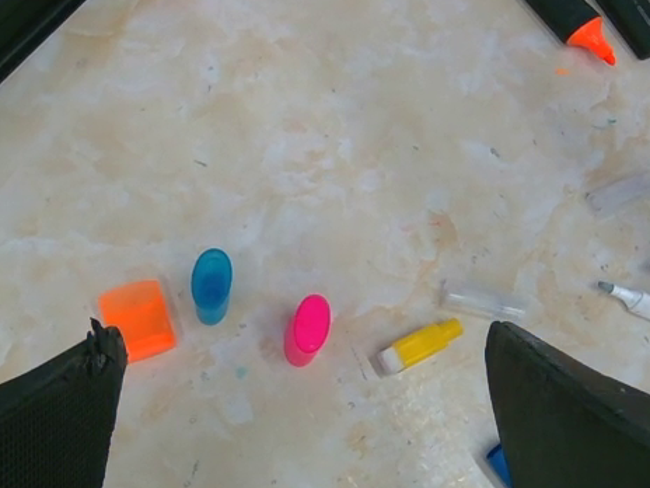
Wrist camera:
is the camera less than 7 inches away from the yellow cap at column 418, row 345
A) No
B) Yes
A) No
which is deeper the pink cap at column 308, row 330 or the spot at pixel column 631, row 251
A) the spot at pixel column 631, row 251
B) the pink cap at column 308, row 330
A) the spot at pixel column 631, row 251
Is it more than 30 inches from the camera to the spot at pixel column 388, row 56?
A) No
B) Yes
A) No
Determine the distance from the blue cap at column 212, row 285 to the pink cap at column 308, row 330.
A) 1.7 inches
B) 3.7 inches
A) 1.7 inches
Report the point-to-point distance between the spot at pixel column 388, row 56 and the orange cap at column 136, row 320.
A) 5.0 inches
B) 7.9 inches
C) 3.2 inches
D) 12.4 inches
B) 7.9 inches
